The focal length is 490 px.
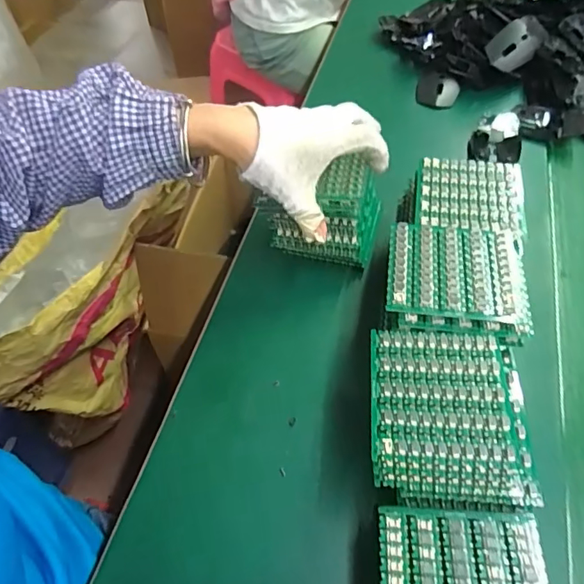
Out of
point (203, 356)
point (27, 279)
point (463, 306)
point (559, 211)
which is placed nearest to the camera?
point (463, 306)

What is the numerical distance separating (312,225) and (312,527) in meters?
0.225

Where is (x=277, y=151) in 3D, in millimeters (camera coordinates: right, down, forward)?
(-11, -105, 364)

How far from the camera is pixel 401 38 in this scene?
71.0cm

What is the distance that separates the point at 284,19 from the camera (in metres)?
1.054

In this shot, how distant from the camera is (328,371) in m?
0.408

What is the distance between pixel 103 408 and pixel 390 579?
0.675 metres

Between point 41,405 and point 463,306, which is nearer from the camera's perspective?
point 463,306

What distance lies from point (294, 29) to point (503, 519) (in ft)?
3.496

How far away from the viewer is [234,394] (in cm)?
39.6

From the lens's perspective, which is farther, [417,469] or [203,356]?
[203,356]

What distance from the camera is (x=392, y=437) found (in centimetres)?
28.6

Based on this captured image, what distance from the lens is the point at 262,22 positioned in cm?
106.0

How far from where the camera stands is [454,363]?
31.1 cm

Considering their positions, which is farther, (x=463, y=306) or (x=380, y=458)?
(x=463, y=306)

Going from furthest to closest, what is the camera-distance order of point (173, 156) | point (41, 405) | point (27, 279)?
point (27, 279), point (41, 405), point (173, 156)

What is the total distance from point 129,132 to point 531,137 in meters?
0.457

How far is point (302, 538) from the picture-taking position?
33.5 centimetres

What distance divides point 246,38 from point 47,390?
0.852 metres

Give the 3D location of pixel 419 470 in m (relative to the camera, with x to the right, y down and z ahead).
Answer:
(0.074, 0.104, 0.285)

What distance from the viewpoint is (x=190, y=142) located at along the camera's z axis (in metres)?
0.360

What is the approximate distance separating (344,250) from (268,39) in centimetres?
82.5

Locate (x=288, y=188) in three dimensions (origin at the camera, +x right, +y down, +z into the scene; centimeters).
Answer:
(-0.3, -8.1, 38.2)
